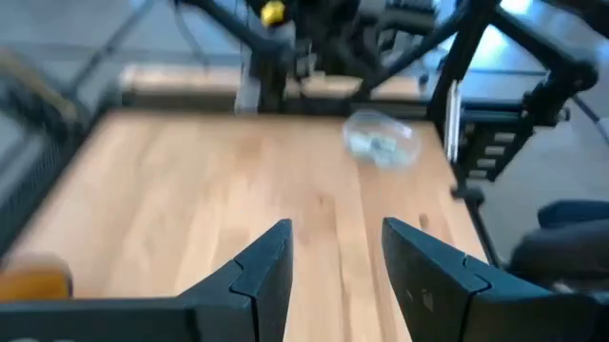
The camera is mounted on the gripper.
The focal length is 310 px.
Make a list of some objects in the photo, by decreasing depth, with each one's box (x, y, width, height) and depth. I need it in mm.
- clear plastic bowl: [343, 109, 78, 59], 700 mm
- orange object: [0, 257, 72, 45], 367 mm

